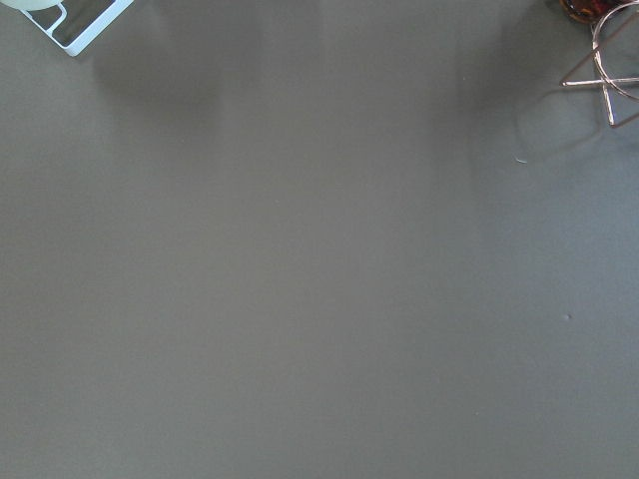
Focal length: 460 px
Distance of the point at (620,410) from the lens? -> 387 millimeters
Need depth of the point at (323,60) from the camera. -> 418 millimeters
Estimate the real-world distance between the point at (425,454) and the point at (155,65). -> 407 millimeters
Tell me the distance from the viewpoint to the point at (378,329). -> 391 millimeters
